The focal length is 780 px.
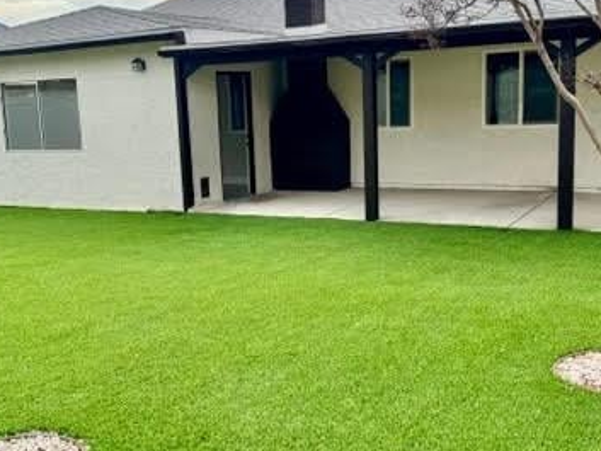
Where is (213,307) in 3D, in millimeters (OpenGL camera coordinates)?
(-662, -621, -5941)

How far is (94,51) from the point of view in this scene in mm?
11814

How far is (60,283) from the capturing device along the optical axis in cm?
694

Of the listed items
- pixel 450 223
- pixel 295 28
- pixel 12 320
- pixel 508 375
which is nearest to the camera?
pixel 508 375

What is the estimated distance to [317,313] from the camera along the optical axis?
18.6ft

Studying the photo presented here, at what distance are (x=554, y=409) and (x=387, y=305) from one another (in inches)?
82.9

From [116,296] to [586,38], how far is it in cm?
566

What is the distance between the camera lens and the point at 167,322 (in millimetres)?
5558

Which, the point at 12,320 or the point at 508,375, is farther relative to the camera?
the point at 12,320

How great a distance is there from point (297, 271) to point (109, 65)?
20.2 ft

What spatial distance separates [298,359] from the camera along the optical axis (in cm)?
468

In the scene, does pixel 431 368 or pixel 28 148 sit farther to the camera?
pixel 28 148

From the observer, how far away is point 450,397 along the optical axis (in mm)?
4025

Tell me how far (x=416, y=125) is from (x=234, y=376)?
9.08 meters

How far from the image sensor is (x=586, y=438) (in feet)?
11.6

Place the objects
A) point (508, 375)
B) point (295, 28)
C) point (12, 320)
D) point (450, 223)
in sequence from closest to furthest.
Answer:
point (508, 375)
point (12, 320)
point (450, 223)
point (295, 28)

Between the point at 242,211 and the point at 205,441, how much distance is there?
295 inches

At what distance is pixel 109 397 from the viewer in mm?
4139

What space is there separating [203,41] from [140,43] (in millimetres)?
941

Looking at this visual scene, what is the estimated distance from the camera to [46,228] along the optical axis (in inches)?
405

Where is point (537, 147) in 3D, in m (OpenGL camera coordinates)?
(3.57, 1.19, -11.95)

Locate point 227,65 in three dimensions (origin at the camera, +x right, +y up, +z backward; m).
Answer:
(-1.14, 2.49, -12.12)

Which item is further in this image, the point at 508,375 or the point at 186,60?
the point at 186,60
